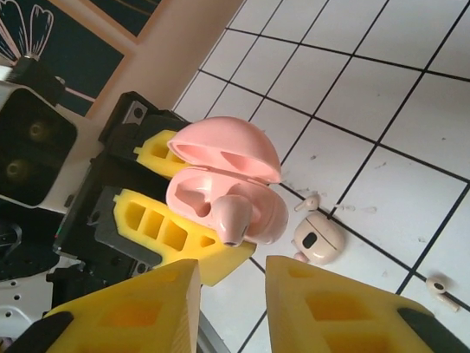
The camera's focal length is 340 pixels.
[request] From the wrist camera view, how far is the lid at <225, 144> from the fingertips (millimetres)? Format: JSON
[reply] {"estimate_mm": 44}
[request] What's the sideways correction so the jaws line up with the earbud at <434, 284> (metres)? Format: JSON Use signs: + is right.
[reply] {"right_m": 0.184}
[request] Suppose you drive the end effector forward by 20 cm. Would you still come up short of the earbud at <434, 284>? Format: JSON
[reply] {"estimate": false}
